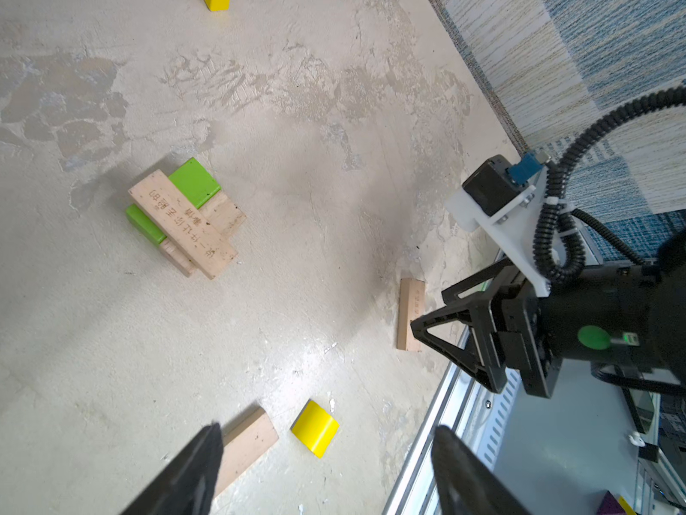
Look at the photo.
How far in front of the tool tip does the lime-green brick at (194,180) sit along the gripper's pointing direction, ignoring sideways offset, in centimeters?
Approx. 15.7 centimeters.

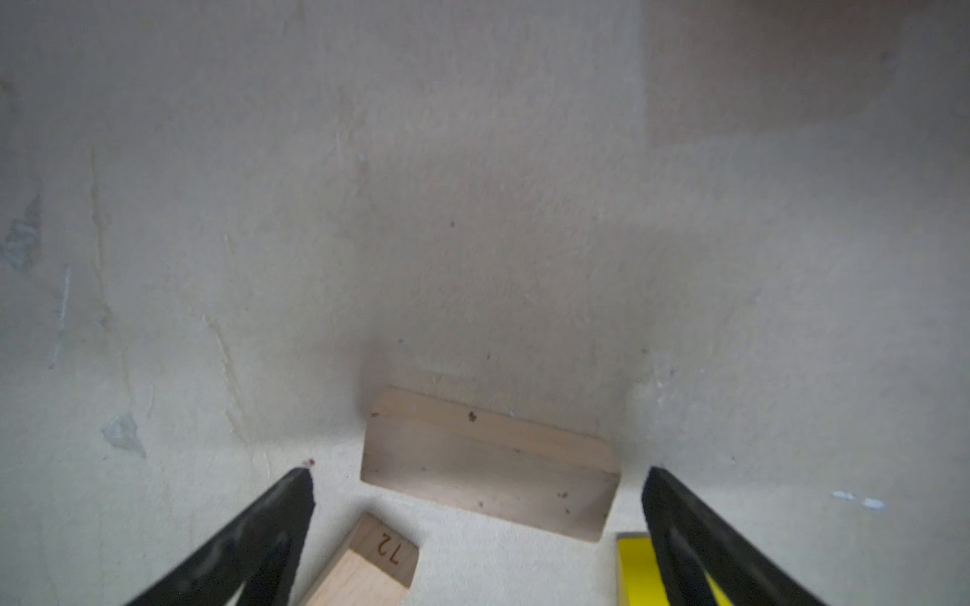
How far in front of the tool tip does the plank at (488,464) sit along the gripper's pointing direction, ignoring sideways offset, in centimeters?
Approx. 0.8 centimeters.

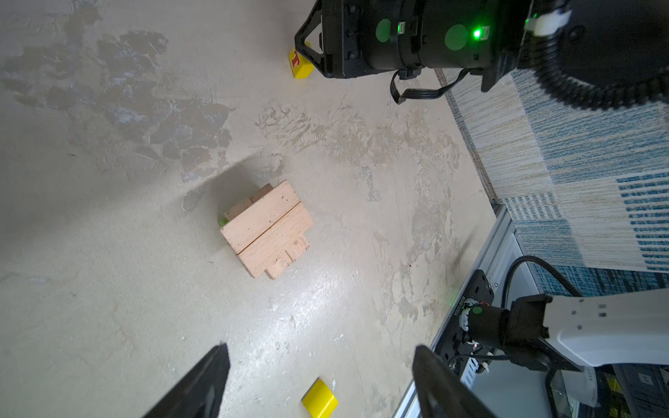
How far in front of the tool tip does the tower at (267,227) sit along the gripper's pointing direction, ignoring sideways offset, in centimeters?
Approx. 11.8 centimeters.

